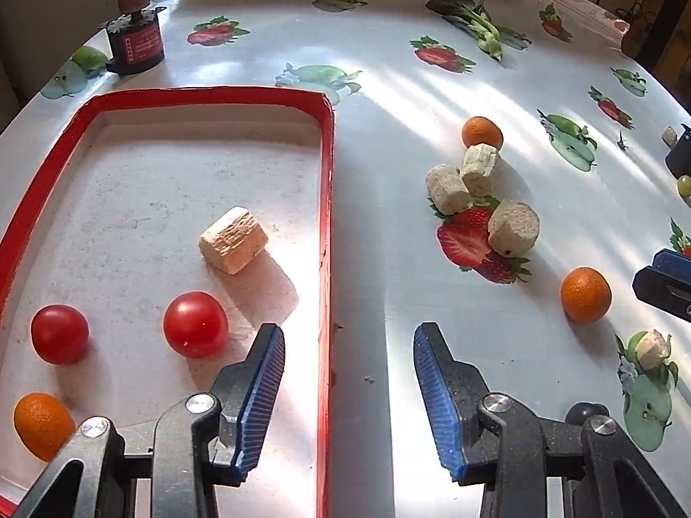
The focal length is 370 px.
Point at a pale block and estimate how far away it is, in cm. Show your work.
Pixel: (233, 240)
Edge pixels: (216, 221), (250, 262)
Apparent size = sqrt((250 - 216)^2 + (262 - 221)^2) = 53 px
Actual size ≈ 2.8 cm
Distance from the camera = focal length * actual size / apparent size = 370 * 2.8 / 53 = 19.5 cm
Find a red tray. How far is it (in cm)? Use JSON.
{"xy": [328, 216], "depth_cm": 19.7}
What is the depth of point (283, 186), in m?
0.239
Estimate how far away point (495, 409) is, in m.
0.074
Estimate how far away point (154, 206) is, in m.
0.218
